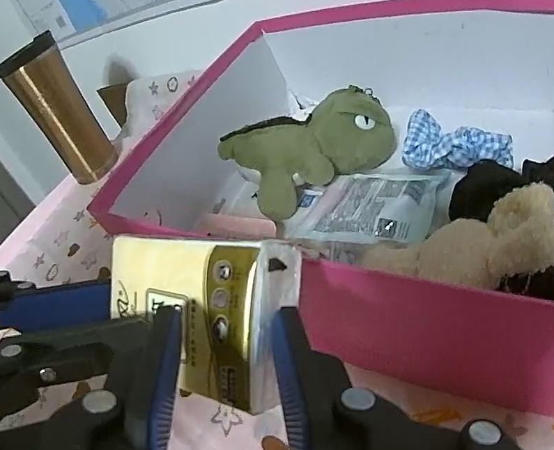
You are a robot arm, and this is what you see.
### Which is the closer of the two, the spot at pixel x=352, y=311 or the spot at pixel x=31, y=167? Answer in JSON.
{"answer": "spot at pixel x=352, y=311"}

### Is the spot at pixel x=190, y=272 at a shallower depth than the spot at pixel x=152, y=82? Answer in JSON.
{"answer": true}

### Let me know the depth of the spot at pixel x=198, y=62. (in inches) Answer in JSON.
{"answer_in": 20}

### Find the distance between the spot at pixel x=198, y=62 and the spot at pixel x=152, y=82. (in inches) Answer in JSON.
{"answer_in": 3}

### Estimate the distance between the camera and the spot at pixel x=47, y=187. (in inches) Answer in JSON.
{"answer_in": 52}

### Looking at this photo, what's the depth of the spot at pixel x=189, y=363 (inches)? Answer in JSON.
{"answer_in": 5}

